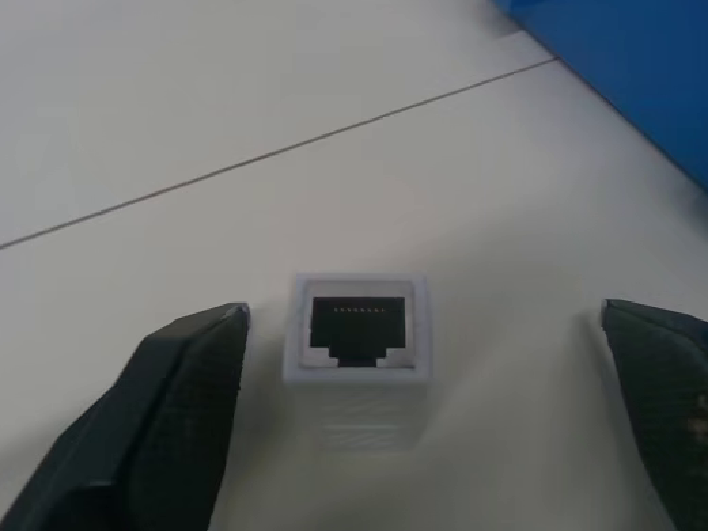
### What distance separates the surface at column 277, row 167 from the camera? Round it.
Roughly 14cm.

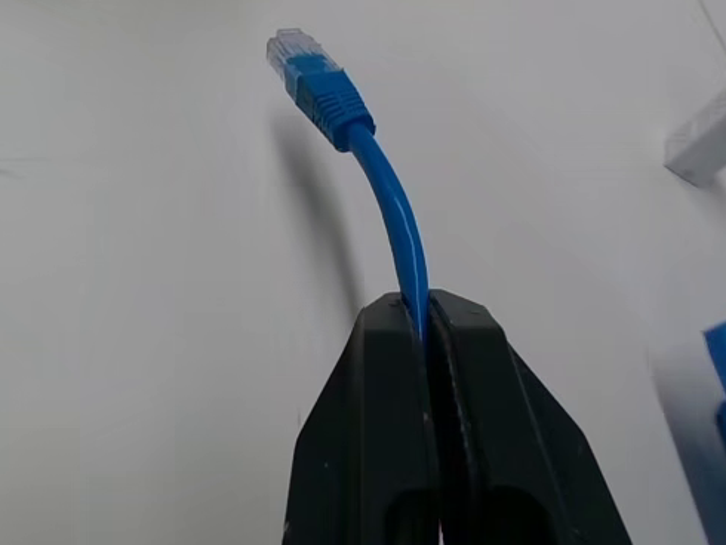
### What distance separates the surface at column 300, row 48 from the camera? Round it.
Roughly 13cm.

